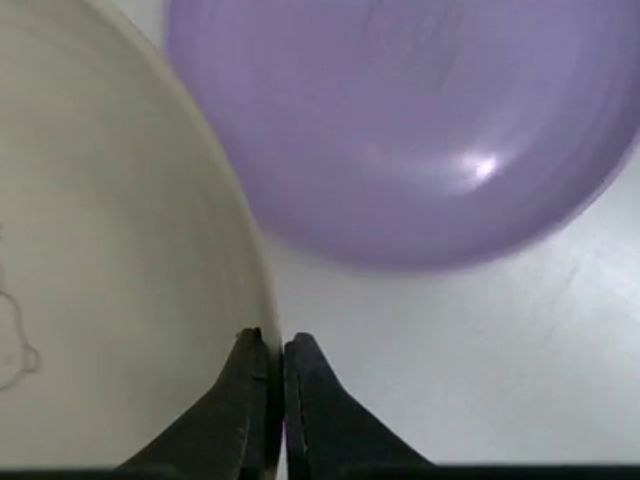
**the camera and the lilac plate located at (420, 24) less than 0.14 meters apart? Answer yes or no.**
no

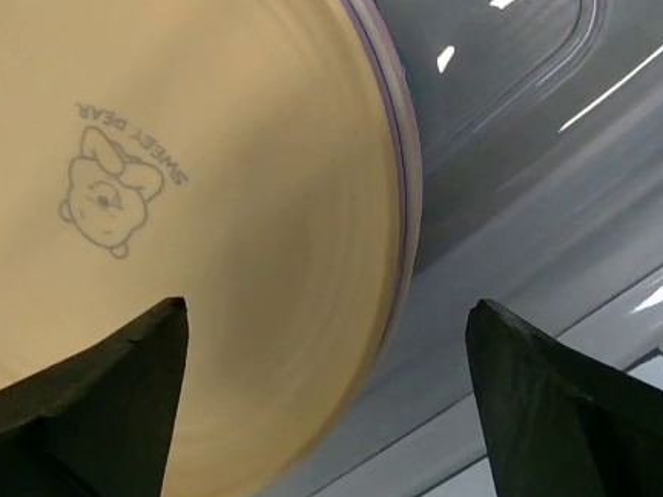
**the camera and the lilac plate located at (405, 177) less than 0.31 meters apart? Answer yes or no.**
yes

